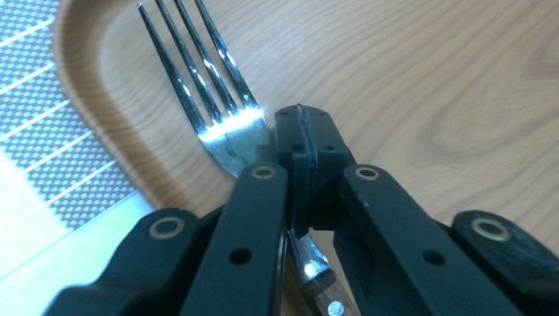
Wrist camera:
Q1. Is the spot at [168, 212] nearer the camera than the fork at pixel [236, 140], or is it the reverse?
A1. spot at [168, 212]

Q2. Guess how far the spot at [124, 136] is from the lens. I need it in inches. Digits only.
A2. 3.7

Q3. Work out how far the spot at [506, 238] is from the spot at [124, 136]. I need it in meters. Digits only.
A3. 0.107

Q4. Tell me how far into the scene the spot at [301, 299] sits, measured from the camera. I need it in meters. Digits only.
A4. 0.099

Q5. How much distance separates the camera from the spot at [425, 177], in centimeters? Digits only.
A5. 12.0

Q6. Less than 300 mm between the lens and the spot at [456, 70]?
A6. yes

